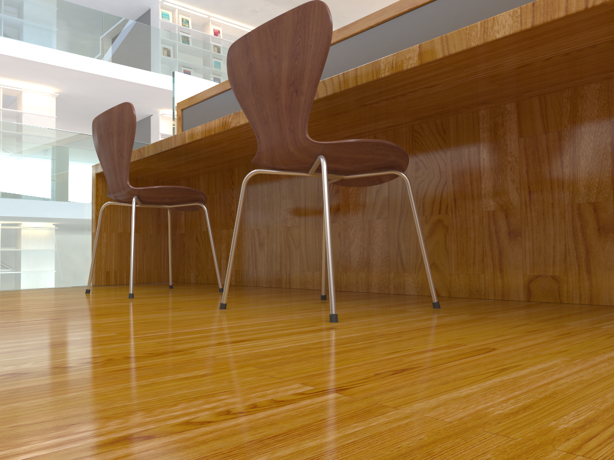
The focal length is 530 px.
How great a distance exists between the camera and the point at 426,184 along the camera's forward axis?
5.62 feet

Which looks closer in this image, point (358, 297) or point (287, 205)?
point (358, 297)

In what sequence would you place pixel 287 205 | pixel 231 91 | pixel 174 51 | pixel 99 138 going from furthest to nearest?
pixel 174 51 → pixel 231 91 → pixel 287 205 → pixel 99 138

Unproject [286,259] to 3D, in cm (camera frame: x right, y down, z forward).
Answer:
(-9, 12, 223)

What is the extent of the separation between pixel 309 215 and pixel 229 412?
1.68 m

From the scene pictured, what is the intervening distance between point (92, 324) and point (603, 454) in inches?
38.3

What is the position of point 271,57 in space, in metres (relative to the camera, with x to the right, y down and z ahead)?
(-0.08, -0.40, 1.24)

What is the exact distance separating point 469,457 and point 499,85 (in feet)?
3.88

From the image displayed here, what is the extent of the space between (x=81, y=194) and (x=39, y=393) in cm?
231

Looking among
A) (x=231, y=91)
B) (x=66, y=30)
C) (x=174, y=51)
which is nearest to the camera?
(x=231, y=91)

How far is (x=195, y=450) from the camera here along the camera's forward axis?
1.22 ft

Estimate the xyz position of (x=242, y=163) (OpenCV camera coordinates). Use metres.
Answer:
(-0.29, -0.30, 2.42)

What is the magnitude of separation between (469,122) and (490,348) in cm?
101

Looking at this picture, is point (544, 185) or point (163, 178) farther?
point (163, 178)

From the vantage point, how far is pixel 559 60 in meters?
1.18

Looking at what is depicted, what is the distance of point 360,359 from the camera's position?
0.69 m

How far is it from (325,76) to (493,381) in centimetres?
177

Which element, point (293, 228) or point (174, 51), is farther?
point (174, 51)

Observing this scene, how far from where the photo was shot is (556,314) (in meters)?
1.14

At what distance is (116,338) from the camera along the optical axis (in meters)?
0.90

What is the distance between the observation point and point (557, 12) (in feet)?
3.17

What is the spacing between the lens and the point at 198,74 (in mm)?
8763

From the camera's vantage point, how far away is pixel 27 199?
2469 mm
